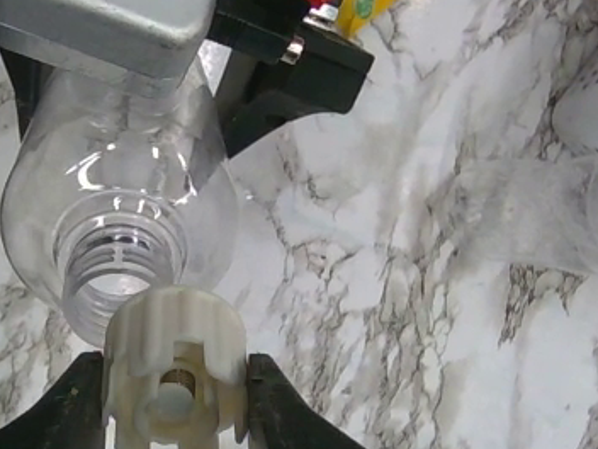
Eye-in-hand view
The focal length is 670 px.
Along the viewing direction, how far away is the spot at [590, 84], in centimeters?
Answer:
approx. 44.0 centimeters
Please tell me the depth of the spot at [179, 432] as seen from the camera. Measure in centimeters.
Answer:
approx. 13.7 centimeters
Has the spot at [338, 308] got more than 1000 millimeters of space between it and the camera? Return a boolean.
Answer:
false
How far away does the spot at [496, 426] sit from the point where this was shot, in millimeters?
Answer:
approx. 496 millimeters
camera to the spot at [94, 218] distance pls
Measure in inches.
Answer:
approx. 6.2 inches
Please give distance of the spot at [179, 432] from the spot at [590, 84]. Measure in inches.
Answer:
approx. 15.2 inches
